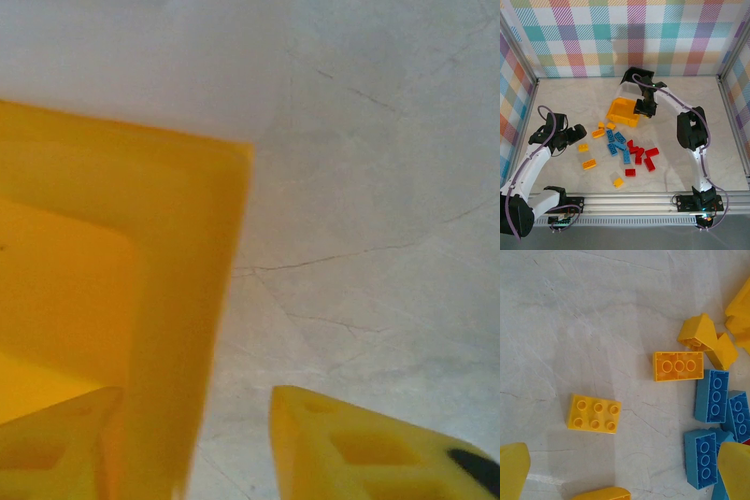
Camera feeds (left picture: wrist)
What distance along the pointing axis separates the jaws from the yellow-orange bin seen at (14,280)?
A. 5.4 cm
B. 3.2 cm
A. 5.4 cm
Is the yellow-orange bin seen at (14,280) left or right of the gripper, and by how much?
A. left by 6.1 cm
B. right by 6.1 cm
A. left by 6.1 cm
